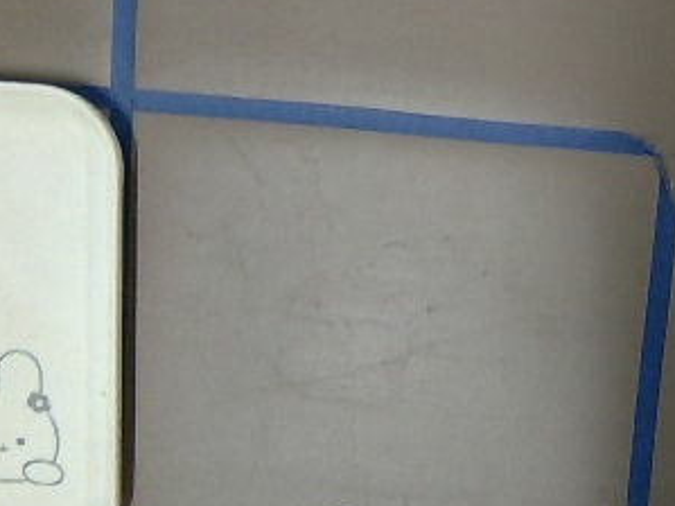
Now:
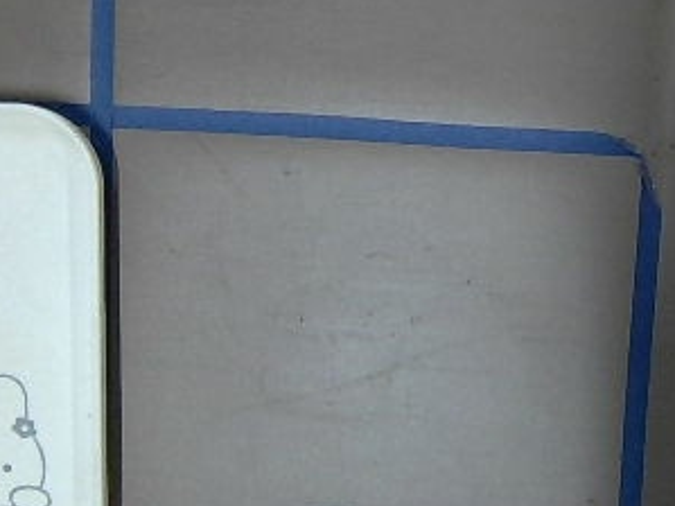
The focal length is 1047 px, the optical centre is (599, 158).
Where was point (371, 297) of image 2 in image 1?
[387, 285]
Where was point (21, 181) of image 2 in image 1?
[40, 161]
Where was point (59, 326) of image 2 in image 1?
[76, 305]
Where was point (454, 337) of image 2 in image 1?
[469, 328]
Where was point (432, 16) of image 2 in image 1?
[456, 10]
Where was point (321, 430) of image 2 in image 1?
[335, 414]
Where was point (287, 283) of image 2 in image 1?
[305, 270]
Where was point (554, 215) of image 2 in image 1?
[571, 211]
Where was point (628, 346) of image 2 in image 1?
[640, 342]
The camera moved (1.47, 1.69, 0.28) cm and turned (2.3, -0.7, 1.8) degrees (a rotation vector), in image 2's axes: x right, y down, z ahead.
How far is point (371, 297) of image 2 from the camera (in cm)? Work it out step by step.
Match in image 1: (387, 285)
Lens distortion: small
Corrected for the turn = (387, 285) rotated by (-2.3, 0.7, -1.8) degrees = (404, 334)
Disparity in y = 334 − 297 = 37 px
Pixels from centre = 334 − 158 = 176 px
Depth = (focal length × move down − pixels from centre × move ahead) ÷ disparity = (1047 × 1.69 − 176 × 0.28) ÷ 37 = (1769.43 − 49.28) ÷ 37 = 1720.15 ÷ 37 = 46.5 cm
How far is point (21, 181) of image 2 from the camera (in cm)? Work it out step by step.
Match in image 1: (40, 161)
Lens distortion: small
Corrected for the turn = (40, 161) rotated by (-2.3, 0.7, -1.8) degrees = (57, 220)
Disparity in y = 220 − 181 = 39 px
Pixels from centre = 220 − 158 = 62 px
Depth = (focal length × move down − pixels from centre × move ahead) ÷ disparity = (1047 × 1.69 − 62 × 0.28) ÷ 39 = (1769.43 − 17.36) ÷ 39 = 1752.07 ÷ 39 = 44.9 cm
